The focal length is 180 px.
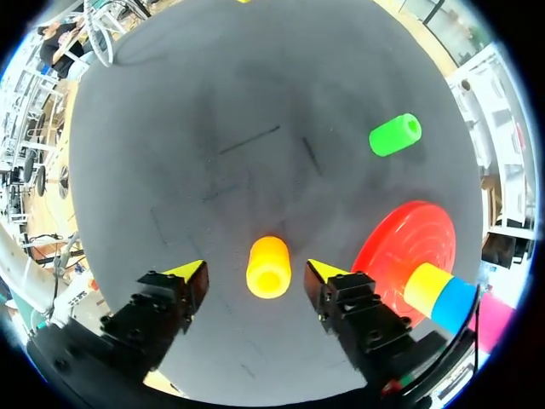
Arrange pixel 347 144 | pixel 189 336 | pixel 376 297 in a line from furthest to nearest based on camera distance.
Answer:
pixel 189 336 → pixel 347 144 → pixel 376 297

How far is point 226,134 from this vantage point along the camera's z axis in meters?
0.148

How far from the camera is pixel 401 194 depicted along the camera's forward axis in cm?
13.8

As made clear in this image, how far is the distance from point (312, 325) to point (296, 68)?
26.0 centimetres

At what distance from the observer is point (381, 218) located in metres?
0.140

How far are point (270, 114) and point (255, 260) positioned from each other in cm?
11.8

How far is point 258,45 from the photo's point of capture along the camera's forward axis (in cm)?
14.2

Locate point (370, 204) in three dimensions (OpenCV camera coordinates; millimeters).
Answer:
(97, 5, 141)

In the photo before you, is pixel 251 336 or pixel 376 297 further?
pixel 251 336

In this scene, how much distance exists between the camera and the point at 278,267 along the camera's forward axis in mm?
96

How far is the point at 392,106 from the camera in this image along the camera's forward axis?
134mm

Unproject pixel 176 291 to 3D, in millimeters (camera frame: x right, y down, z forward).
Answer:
(-37, 40, 64)

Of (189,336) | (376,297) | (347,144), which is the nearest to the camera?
(376,297)

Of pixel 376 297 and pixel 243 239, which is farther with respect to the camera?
pixel 243 239

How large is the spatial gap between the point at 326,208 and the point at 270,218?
0.048 metres

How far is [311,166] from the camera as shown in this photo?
0.144 meters

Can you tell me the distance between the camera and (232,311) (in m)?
0.154

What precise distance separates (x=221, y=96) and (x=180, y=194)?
0.100m

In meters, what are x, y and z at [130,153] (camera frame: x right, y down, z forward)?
(-0.146, -0.051, 0.156)

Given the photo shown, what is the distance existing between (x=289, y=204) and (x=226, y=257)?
72mm

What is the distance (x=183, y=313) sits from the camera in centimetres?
6.5

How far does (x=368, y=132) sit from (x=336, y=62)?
84 millimetres
